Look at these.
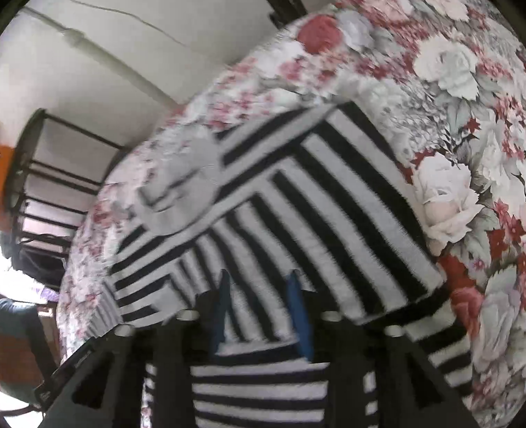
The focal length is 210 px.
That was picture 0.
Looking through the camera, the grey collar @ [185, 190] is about 9.3 inches away.
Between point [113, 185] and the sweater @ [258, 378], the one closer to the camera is the sweater @ [258, 378].
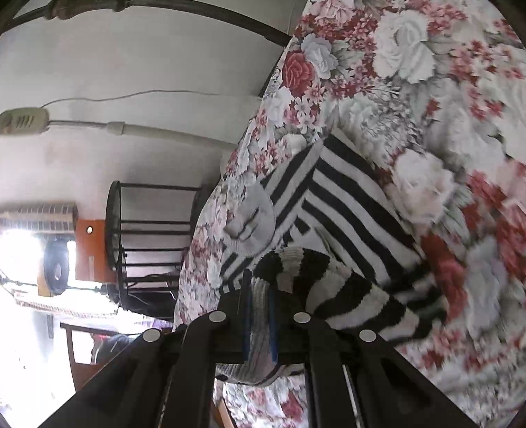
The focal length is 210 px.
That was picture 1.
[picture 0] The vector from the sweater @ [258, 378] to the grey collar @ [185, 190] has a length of 8.4 inches.
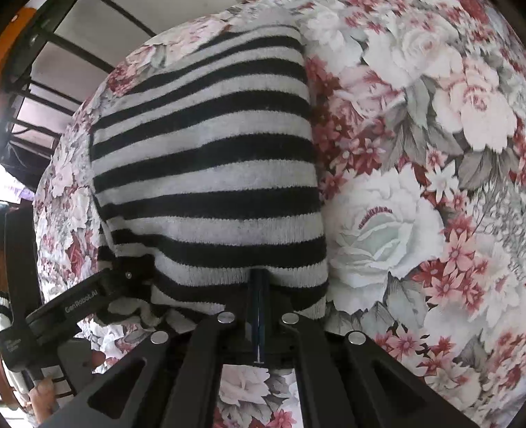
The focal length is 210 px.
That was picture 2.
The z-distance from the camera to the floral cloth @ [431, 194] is 3.9 inches.
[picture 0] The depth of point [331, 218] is 6.2 inches.
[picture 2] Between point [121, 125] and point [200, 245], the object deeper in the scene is point [121, 125].
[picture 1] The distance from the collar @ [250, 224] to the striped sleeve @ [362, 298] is 10.2 inches.
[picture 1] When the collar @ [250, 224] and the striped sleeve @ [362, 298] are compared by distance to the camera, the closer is the striped sleeve.
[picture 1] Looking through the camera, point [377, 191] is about 7.0 inches away.
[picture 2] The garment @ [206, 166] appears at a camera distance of 4.7 inches.
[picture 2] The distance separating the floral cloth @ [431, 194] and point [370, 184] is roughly 1.6 inches.
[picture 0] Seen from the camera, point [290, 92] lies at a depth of 7.6 inches.
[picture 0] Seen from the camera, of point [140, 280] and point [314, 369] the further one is point [140, 280].
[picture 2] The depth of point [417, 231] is 3.9 inches.
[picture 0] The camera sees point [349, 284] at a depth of 5.5 inches.
